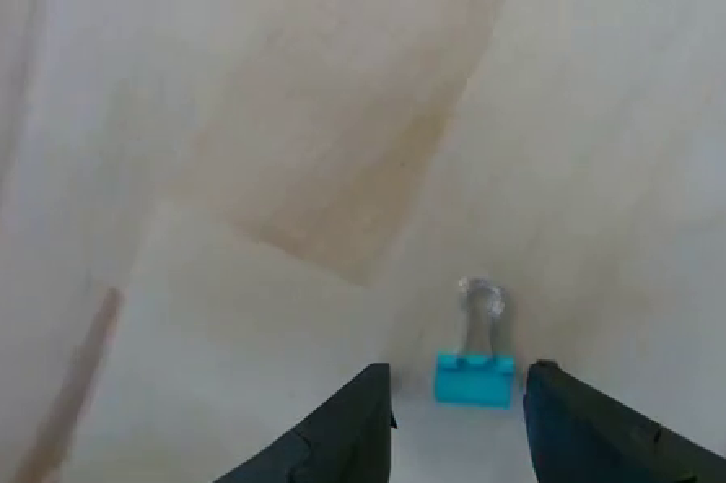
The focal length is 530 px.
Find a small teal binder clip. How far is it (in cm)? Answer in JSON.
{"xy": [474, 374], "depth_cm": 10.6}
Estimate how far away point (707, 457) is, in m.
0.07
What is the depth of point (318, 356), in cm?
11.0
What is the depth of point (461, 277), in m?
0.10
